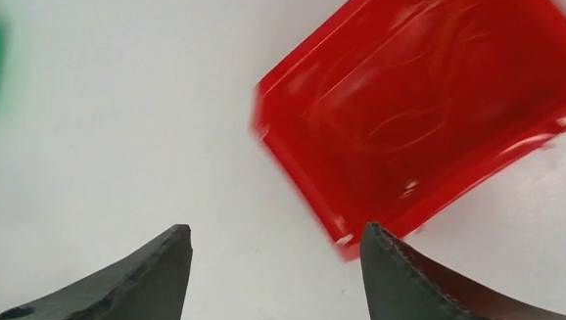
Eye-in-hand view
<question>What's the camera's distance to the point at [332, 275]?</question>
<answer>About 32.5 centimeters</answer>
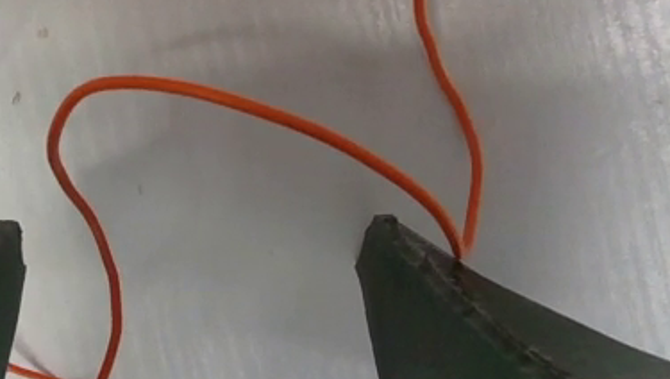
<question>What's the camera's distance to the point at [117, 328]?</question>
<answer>About 17.6 centimeters</answer>
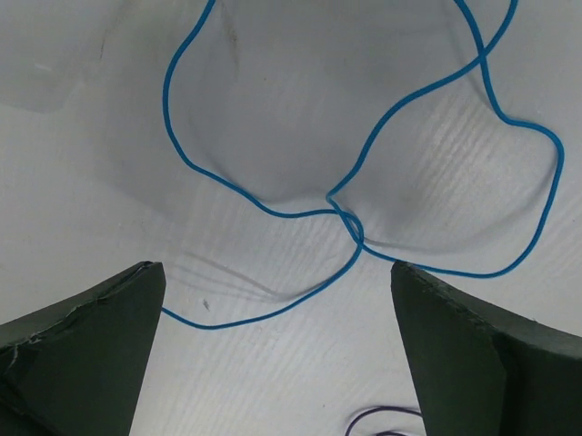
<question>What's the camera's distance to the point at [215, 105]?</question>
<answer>About 15.1 centimeters</answer>
